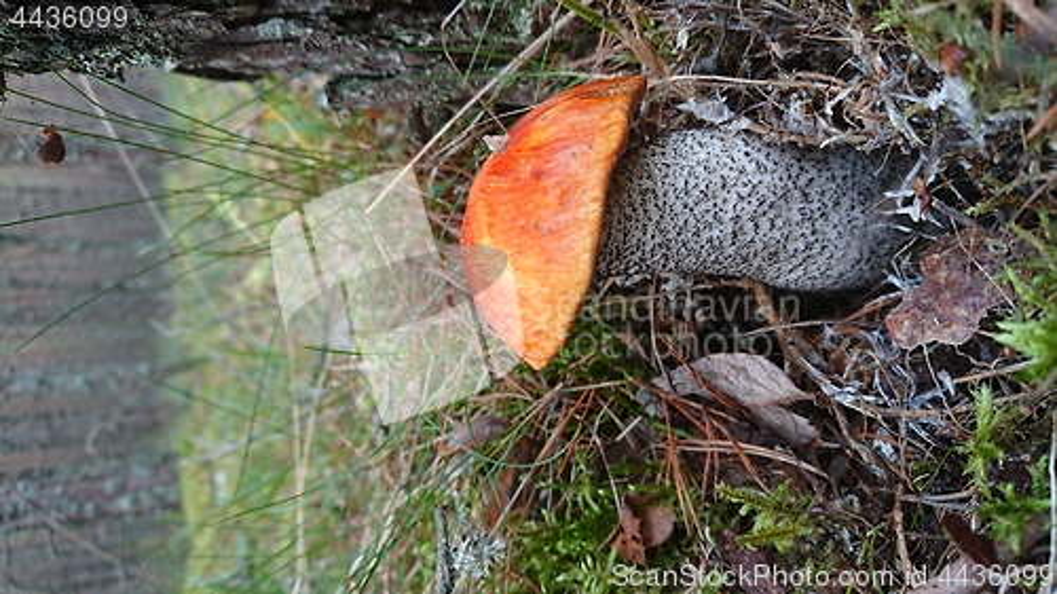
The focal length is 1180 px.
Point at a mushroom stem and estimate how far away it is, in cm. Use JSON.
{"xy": [747, 212], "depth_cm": 38.2}
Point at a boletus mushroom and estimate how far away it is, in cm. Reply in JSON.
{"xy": [656, 212], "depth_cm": 37.6}
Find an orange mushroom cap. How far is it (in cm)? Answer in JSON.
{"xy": [546, 214], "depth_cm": 34.5}
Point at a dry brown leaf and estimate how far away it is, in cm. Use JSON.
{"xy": [749, 392], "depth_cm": 41.5}
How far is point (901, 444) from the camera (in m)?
0.38
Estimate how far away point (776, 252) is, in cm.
39.4
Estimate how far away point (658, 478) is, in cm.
43.2
